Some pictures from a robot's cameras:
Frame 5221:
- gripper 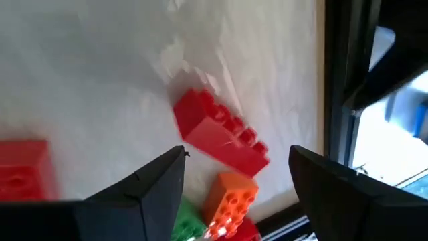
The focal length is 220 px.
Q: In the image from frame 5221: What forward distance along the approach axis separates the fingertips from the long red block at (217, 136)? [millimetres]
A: 11 millimeters
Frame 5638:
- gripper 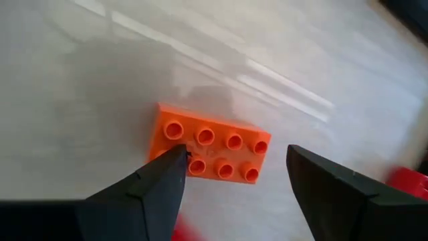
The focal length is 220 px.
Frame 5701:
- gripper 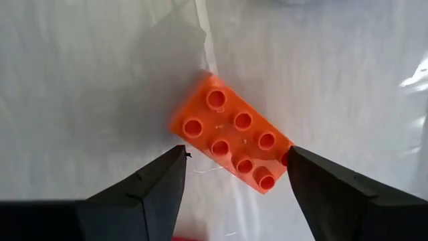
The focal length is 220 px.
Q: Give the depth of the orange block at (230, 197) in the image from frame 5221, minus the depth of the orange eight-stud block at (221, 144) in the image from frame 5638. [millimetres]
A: 67 millimeters
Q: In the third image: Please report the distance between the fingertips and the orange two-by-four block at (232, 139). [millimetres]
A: 14 millimeters
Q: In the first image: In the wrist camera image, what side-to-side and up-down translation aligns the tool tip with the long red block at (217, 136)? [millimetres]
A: left 8 millimeters and up 6 millimeters
